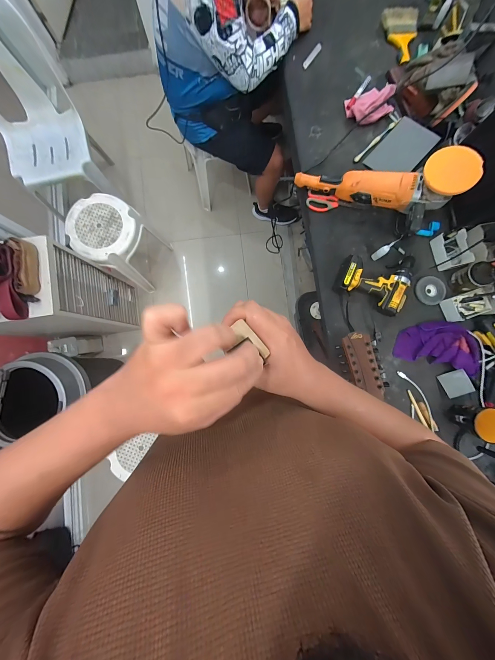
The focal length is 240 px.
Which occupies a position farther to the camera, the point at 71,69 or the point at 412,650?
the point at 71,69

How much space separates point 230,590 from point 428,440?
0.300 metres

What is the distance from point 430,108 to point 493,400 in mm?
955

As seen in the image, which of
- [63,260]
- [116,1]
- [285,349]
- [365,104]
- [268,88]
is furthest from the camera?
[116,1]

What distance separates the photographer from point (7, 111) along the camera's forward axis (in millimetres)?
1119

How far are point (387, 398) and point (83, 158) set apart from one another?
5.395ft

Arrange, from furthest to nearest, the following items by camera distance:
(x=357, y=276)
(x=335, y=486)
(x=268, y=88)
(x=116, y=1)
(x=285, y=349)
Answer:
(x=116, y=1) > (x=268, y=88) > (x=357, y=276) > (x=285, y=349) > (x=335, y=486)

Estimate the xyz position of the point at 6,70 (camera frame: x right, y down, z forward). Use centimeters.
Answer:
(-105.3, -113.2, 104.5)

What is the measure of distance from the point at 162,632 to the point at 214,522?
6.0 centimetres

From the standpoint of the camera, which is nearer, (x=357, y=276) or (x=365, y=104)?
(x=357, y=276)

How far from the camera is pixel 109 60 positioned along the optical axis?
157.4cm

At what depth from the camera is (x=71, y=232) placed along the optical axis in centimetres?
109.4

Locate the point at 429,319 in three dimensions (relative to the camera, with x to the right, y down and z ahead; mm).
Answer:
(568, -33, 749)

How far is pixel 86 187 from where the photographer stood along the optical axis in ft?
5.400

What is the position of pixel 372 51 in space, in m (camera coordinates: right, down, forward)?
(0.447, -0.993, 0.854)

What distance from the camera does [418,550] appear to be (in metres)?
0.166

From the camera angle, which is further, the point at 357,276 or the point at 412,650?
the point at 357,276

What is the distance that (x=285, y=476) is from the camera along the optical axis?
0.724 feet

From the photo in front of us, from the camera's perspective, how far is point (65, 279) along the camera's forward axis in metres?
0.911

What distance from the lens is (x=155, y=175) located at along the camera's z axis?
1.593 meters

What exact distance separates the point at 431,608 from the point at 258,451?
0.497 feet

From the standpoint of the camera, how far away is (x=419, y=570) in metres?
0.157

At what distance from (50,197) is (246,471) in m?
1.920
